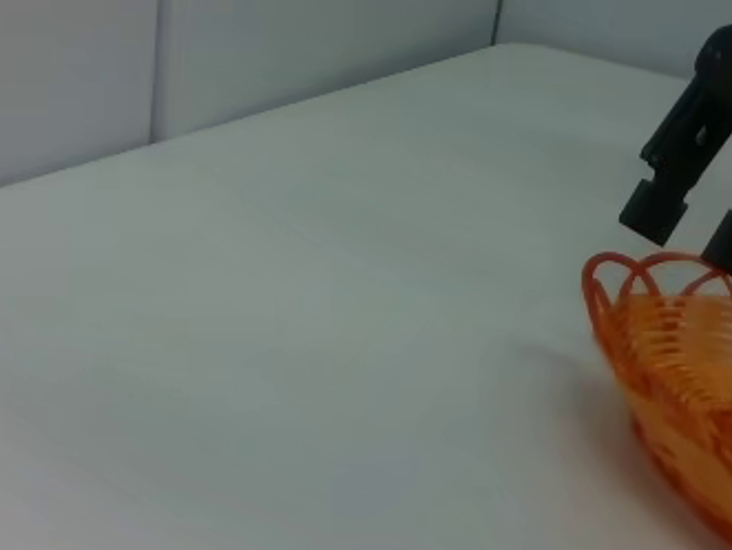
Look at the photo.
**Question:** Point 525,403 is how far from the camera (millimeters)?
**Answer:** about 466 millimeters

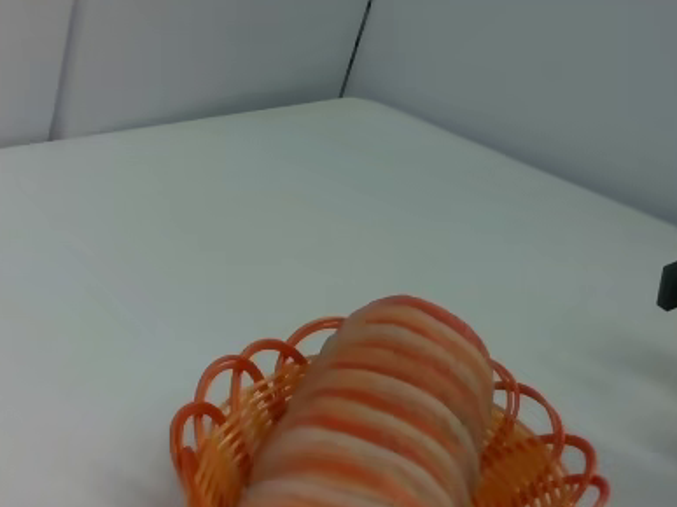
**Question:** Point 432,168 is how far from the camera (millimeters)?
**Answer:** about 822 millimeters

